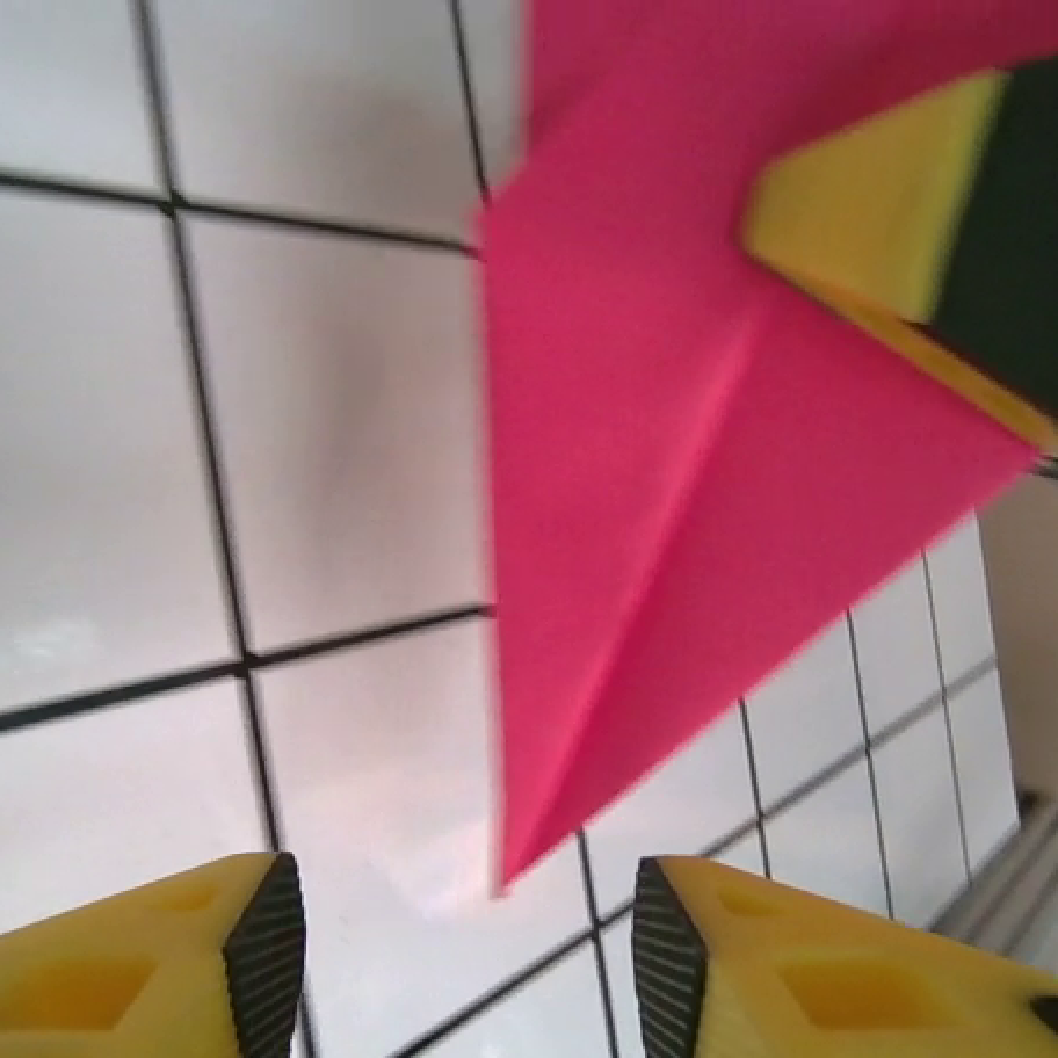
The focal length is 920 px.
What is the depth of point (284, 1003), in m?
0.088
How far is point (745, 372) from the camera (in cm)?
16.2
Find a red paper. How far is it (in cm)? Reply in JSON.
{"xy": [720, 462], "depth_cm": 16.5}
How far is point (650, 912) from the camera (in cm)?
8.7
